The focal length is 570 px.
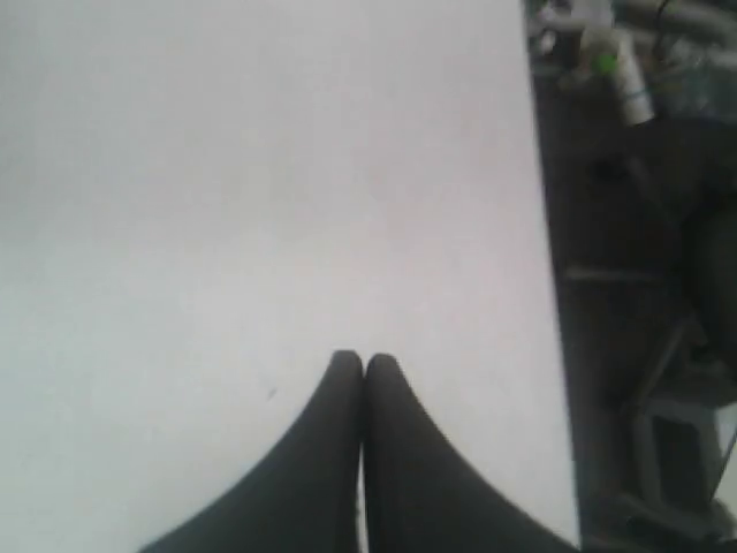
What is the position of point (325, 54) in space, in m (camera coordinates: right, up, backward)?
(-0.026, 0.123, -0.355)

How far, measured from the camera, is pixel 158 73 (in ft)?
1.005

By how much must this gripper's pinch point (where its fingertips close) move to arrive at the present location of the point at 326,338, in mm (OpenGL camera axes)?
(-23, -17, -205)

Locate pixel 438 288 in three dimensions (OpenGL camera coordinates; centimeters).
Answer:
(4.6, -2.3, -36.2)

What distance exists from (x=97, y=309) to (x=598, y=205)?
132.5 cm

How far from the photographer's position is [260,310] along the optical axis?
0.310 metres

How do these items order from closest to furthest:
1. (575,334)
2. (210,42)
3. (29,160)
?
(29,160) < (210,42) < (575,334)

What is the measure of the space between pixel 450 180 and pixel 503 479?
0.646ft

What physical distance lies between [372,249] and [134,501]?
0.181m

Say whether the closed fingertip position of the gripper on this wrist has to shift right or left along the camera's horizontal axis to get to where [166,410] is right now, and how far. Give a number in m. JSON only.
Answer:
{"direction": "left", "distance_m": 0.099}

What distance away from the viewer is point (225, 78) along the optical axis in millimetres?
323

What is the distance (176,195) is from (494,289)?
0.689 feet

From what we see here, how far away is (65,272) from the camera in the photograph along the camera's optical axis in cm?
27.2

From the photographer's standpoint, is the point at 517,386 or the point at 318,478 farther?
the point at 517,386

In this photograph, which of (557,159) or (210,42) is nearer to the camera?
(210,42)

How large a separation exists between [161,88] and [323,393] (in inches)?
10.10

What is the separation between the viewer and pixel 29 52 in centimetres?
28.0

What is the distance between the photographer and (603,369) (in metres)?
1.360

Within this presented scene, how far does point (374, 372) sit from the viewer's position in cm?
11.0

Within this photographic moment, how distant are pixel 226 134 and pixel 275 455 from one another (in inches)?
10.38

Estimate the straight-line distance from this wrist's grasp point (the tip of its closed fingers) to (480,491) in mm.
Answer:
50

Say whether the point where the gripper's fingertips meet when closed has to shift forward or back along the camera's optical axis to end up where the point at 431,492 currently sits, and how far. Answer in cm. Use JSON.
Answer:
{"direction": "back", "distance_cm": 4.9}

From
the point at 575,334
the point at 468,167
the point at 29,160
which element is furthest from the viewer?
the point at 575,334

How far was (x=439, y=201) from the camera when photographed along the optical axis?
1.225 feet

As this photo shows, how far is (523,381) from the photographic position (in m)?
0.379

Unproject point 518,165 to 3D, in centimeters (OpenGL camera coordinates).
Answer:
(10.9, 6.3, -40.9)

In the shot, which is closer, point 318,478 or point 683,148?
point 318,478
